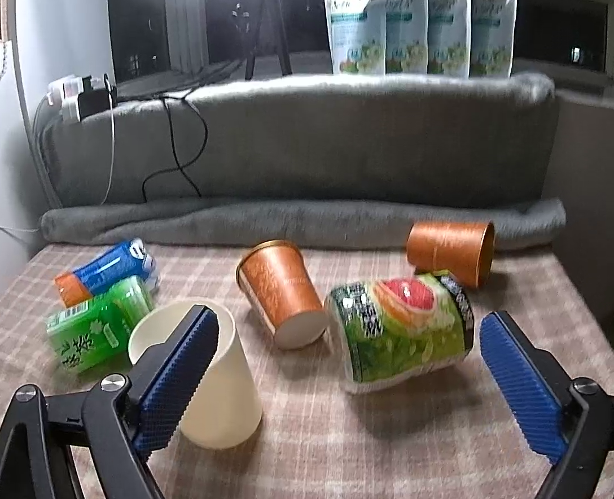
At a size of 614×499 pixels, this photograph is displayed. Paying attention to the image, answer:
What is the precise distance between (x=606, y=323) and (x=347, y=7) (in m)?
0.753

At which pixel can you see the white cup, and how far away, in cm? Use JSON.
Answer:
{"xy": [220, 390], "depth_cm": 18.8}

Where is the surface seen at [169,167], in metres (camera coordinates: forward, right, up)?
(0.456, -0.198, 0.110)

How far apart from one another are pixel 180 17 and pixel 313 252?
103.3 cm

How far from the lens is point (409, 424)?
221 millimetres

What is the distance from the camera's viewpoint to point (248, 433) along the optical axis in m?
0.223

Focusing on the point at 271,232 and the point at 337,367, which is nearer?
the point at 337,367

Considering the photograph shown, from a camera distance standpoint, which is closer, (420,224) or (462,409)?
(462,409)

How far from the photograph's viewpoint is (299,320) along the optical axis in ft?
0.910

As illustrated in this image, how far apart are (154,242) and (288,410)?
0.327m

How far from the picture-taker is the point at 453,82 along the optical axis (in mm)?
344

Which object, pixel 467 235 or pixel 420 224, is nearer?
pixel 467 235

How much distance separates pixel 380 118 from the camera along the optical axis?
0.375 metres

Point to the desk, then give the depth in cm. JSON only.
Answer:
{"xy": [400, 469], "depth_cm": 19.4}

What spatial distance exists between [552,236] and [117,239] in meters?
0.599

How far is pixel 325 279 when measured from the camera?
37.9 centimetres

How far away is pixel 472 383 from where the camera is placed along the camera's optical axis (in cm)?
24.0

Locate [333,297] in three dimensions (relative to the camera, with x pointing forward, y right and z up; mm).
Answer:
(241, 18, -34)

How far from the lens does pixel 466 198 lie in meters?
0.410
